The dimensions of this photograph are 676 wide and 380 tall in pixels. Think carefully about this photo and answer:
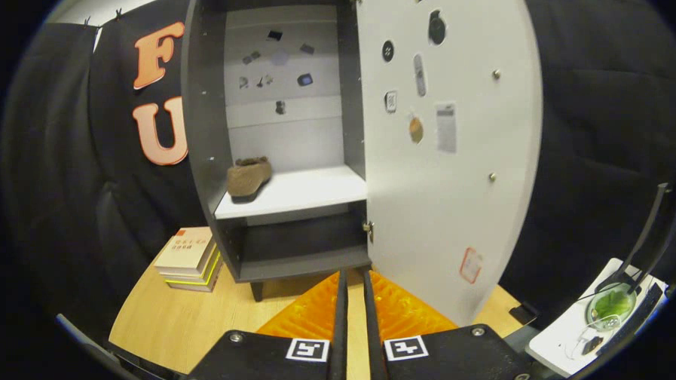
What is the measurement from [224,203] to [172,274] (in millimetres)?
344

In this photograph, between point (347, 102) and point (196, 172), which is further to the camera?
point (347, 102)

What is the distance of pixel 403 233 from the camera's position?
14.71 inches

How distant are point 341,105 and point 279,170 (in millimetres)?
289

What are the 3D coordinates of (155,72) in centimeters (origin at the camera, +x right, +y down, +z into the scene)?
(-71.8, -49.5, 64.5)

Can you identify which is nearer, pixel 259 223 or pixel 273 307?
pixel 273 307

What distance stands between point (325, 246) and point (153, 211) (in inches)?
31.96

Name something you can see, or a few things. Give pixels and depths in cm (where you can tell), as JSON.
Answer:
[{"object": "cabinet door", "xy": [457, 192]}, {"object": "pale shelf", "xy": [298, 192], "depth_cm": 52.6}, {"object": "glass cup", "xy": [610, 307]}, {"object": "shoe cabinet", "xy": [204, 116], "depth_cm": 43.1}, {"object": "wooden table", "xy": [178, 328]}]

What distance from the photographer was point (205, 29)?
0.368 metres

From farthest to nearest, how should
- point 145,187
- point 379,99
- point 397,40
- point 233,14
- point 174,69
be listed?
point 145,187
point 174,69
point 233,14
point 379,99
point 397,40

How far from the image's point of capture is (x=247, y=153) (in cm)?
68.4

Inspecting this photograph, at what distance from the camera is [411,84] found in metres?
0.273

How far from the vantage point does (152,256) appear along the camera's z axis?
2.938 ft

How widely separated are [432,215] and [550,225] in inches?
31.84

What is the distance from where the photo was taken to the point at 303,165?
28.90 inches

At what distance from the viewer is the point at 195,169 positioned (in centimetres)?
38.2

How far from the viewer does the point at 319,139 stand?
719 millimetres

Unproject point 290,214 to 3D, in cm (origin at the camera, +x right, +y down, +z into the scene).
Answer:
(-15.2, 9.1, 78.0)
